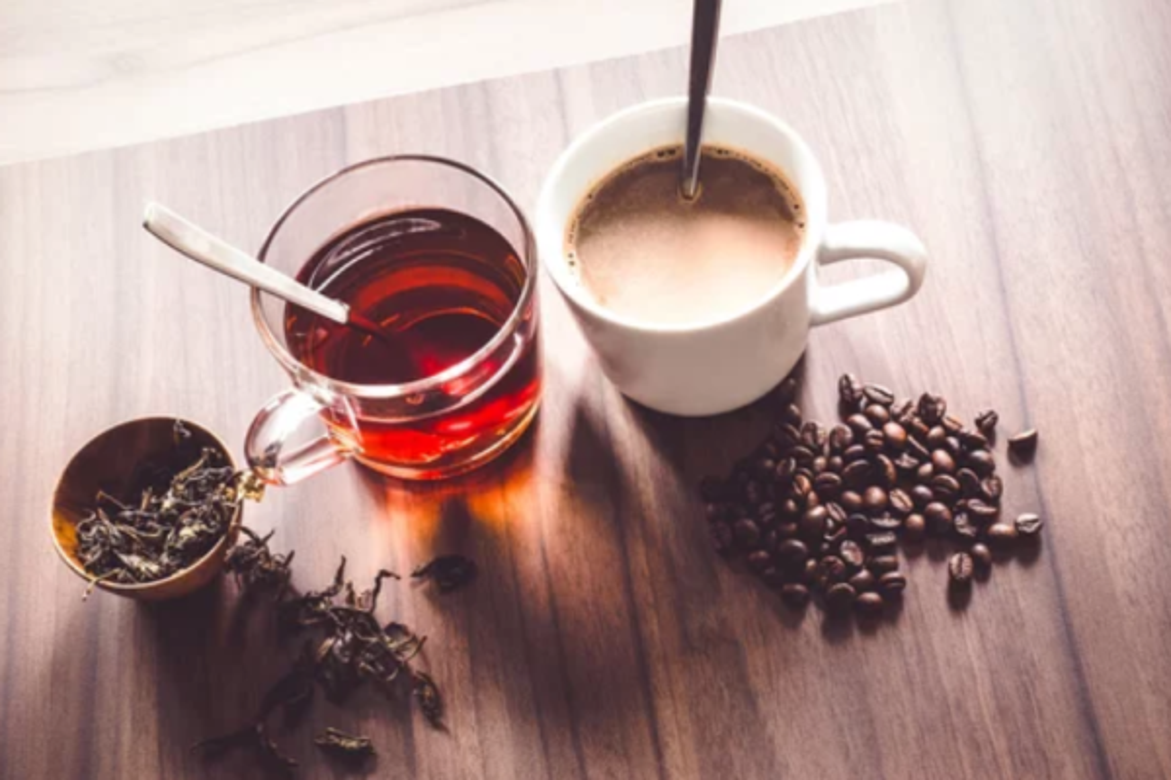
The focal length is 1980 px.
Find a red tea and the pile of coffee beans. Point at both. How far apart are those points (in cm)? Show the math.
Red tea: pixel (422, 332), depth ≈ 61.8 cm
Pile of coffee beans: pixel (865, 496), depth ≈ 60.5 cm
Offset across the image ≈ 14.5 cm
Depth offset = 61.8 − 60.5 = 1.3 cm
Total distance = √(offset across the image² + depth offset²) = √(14.5² + 1.3²) = 14.6 cm
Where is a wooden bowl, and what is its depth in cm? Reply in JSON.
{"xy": [116, 480], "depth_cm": 61.4}
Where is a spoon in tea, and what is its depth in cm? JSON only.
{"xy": [250, 270], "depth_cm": 55.5}
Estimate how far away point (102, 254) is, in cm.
66.8
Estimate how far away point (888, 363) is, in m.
0.625
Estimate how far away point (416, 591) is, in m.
0.613
